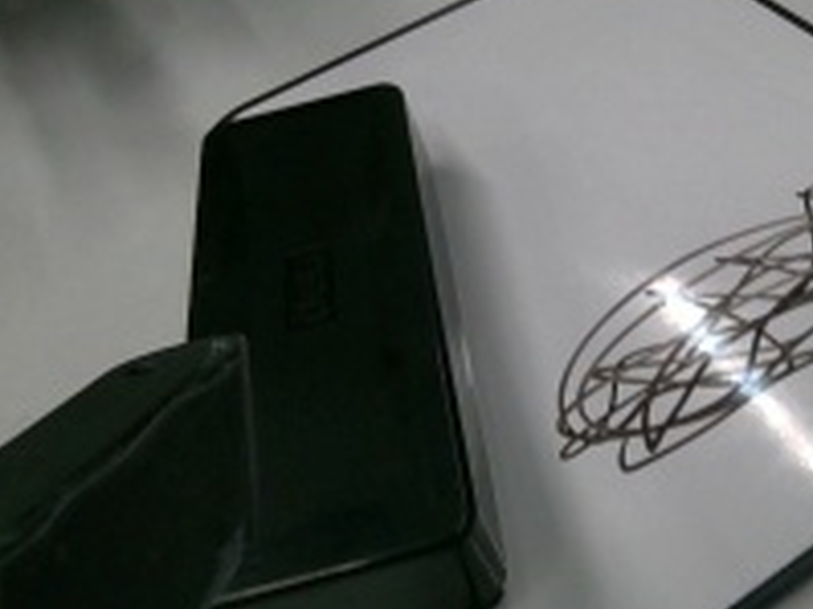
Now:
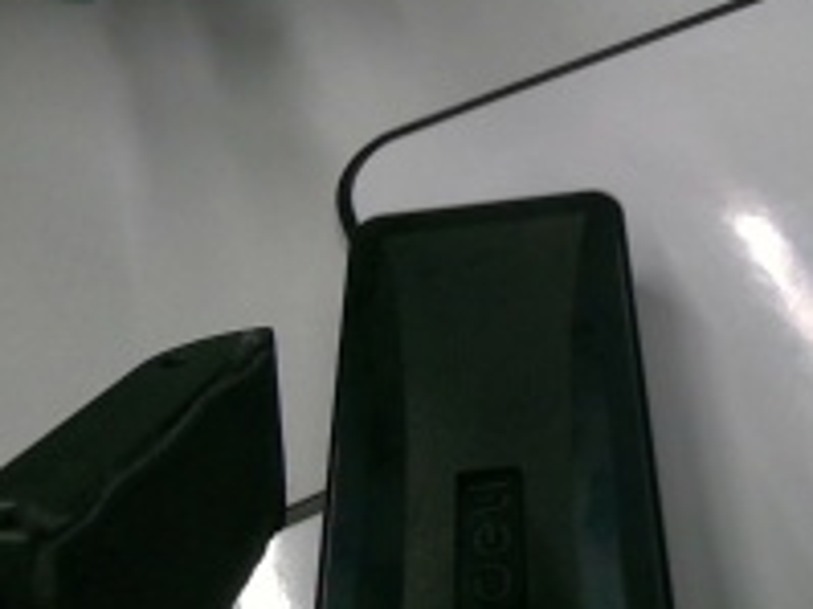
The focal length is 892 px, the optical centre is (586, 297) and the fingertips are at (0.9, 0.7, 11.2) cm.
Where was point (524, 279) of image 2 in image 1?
[332, 142]
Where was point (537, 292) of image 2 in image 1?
[341, 146]
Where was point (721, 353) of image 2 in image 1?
[501, 199]
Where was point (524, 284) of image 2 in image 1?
[332, 145]
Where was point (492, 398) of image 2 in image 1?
[309, 211]
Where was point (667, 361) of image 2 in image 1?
[462, 212]
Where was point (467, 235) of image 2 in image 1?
[291, 122]
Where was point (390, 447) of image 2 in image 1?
[237, 248]
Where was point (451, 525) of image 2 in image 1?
[281, 285]
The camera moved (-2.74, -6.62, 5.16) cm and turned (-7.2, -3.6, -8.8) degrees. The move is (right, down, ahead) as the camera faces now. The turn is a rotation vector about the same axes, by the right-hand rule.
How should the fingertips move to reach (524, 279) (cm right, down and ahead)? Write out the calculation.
Same point in image 1: (332, 142)
Lens distortion: small
With the camera's turn undone = (332, 142) rotated by (7.2, 3.6, 8.8) degrees = (420, -7)
Parallax in y = -7 - 279 = -286 px
Pixels from centre = -7 - 297 = -304 px
Depth = (focal length * move down - pixels from centre * move ahead) / parallax = (892 * (-6.62) - (-304) * 5.16) / (-286) = (-5905.04 - (-1568.64)) / (-286) = -4336.4 / (-286) = 15.2 cm
Right of the camera = (x - centre x) * depth / focal length = (524 - 586) * 15.2 / 892 = -1.1 cm
Down from the camera = (y - centre y) * depth / focal length = (279 - 297) * 15.2 / 892 = -0.3 cm
Offset = (right, down, depth) - fingertips = (-1.1, -0.3, 15.2) - (0.9, 0.7, 11.2) = (-2.0, -1.0, 4.0) cm
If I closed now, would that point be between the fingertips? no
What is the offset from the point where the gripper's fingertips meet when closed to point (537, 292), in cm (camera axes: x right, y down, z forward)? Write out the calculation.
Same point in image 1: (341, 146)
Lens distortion: small
With the camera's turn undone = (341, 146) rotated by (7.2, 3.6, 8.8) degrees = (428, -2)
Parallax in y = -2 - 292 = -294 px
Pixels from centre = -2 - 297 = -299 px
Depth = (focal length * move down - pixels from centre * move ahead) / parallax = (892 * (-6.62) - (-299) * 5.16) / (-294) = (-5905.04 - (-1542.84)) / (-294) = -4362.2 / (-294) = 14.8 cm
Right of the camera = (x - centre x) * depth / focal length = (537 - 586) * 14.8 / 892 = -0.8 cm
Down from the camera = (y - centre y) * depth / focal length = (292 - 297) * 14.8 / 892 = -0.1 cm
Offset = (right, down, depth) - fingertips = (-0.8, -0.1, 14.8) - (0.9, 0.7, 11.2) = (-1.7, -0.8, 3.6) cm
If I closed now, would that point be between the fingertips? no
